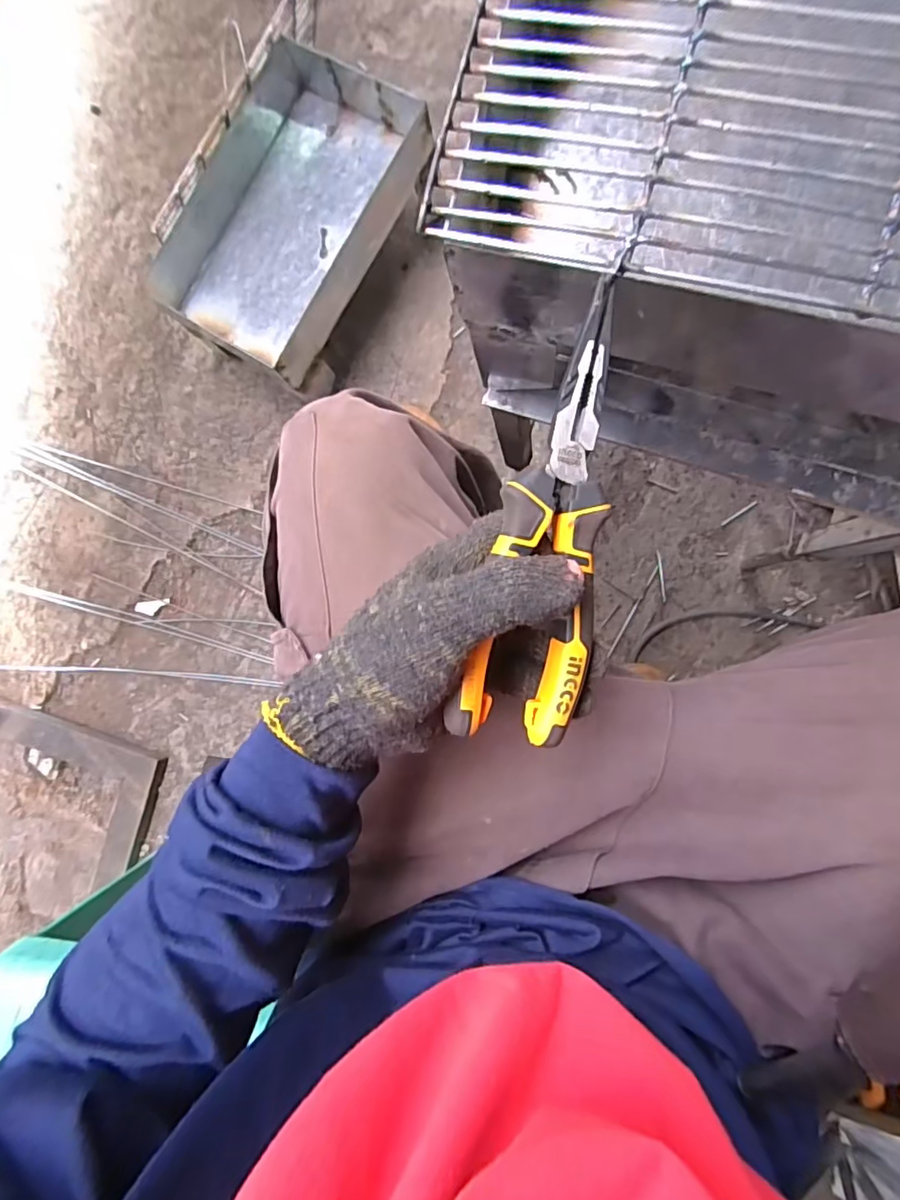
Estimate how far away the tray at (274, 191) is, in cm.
73.1
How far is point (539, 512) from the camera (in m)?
0.234
